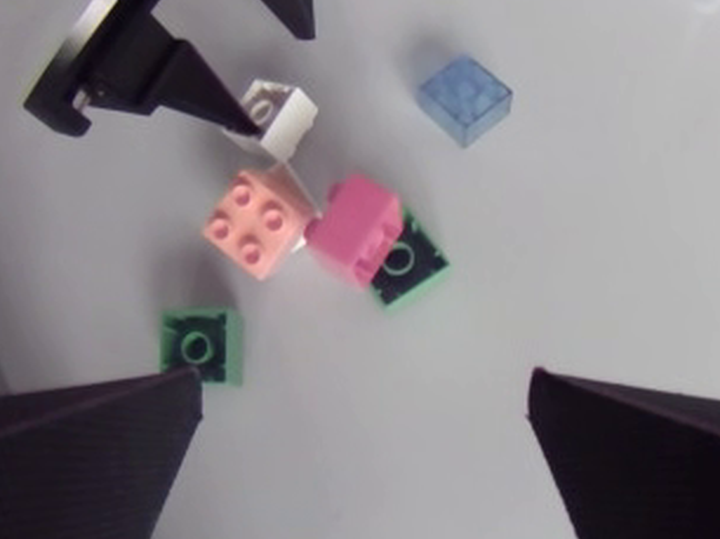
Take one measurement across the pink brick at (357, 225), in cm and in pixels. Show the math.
True size ≈ 3.3 cm
Edge pixels: (330, 270), (379, 190)
Size in the image = √((379 − 330)² + (270 − 190)²) = 94 px
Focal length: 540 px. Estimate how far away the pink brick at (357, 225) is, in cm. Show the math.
Depth = focal length × true size ÷ size in the image = 540 × 3.3 ÷ 94 = 19.0 cm
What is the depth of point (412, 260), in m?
0.21
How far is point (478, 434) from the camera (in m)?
0.21
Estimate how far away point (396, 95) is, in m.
0.26
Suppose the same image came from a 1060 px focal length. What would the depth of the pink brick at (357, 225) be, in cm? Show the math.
Depth = focal length × true size ÷ size in the image = 1060 × 3.3 ÷ 94 = 37.2 cm
